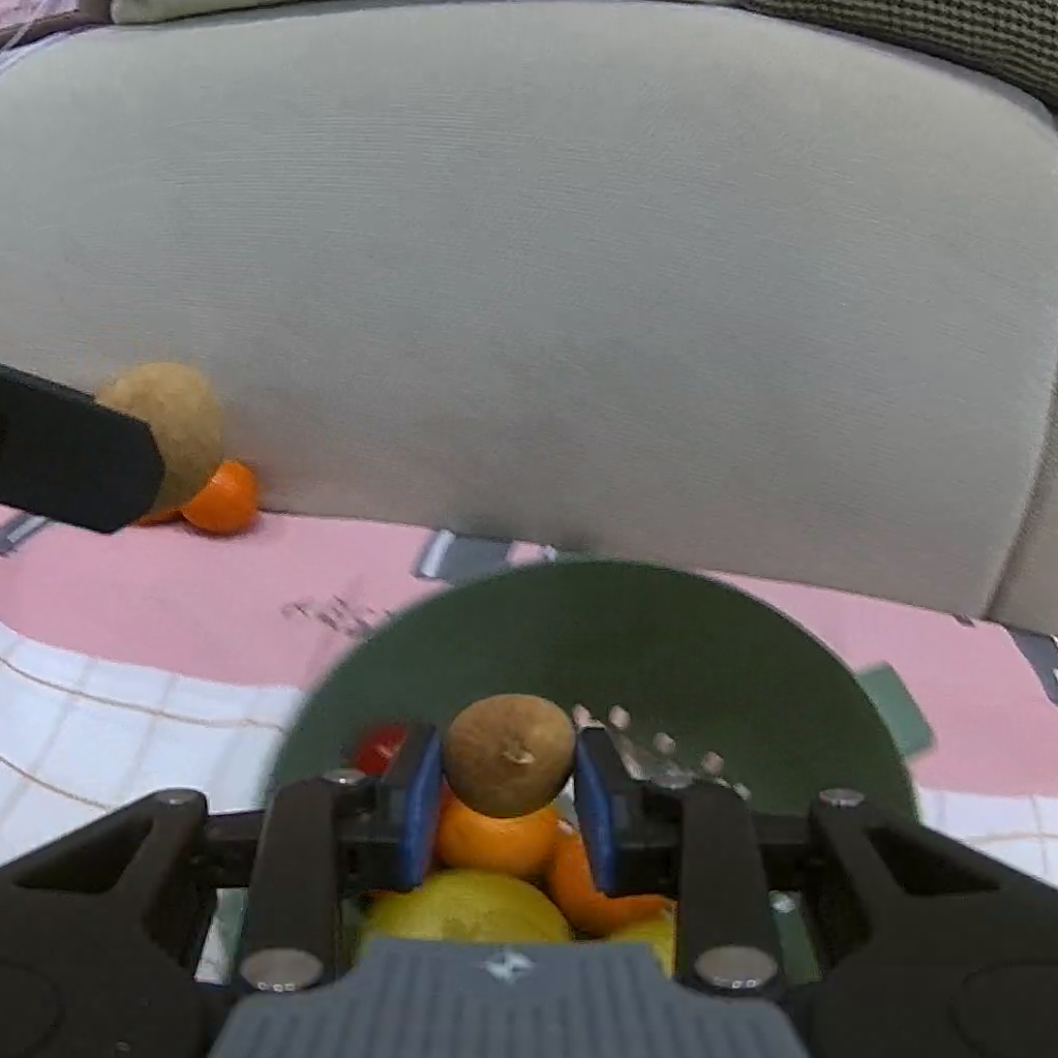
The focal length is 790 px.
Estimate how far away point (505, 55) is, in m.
0.305
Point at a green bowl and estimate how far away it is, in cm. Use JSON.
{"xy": [626, 632], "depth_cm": 26.1}
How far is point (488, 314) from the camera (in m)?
0.345
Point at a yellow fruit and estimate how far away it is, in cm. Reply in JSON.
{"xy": [467, 911], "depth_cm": 21.1}
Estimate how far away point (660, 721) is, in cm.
26.8
